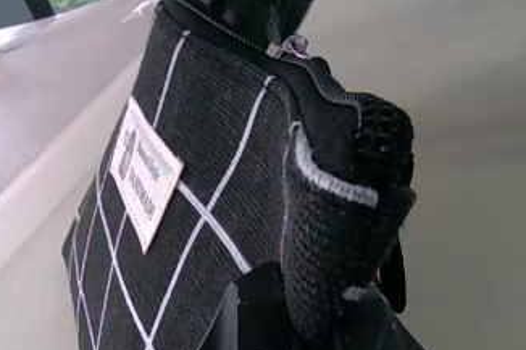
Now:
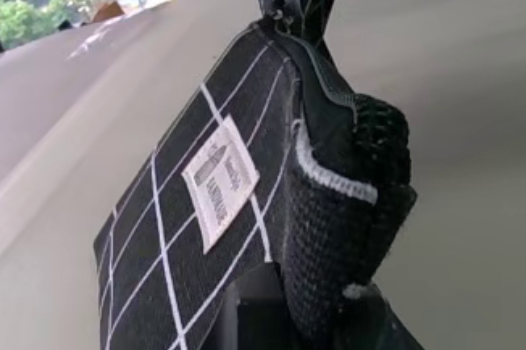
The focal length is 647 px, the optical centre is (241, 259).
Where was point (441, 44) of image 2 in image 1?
[495, 17]
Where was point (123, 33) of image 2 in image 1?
out of view
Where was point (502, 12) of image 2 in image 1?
out of view
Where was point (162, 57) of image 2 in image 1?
hidden
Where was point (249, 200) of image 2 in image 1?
hidden
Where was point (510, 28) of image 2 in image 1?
out of view
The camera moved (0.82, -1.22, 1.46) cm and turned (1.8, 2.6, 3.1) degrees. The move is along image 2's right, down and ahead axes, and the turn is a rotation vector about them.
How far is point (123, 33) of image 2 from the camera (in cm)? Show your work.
In image 1: out of view, so can't triangulate
Estimated depth ≈ 61.8 cm
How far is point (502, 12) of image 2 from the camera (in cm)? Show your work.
In image 1: out of view, so can't triangulate
Estimated depth ≈ 34.2 cm
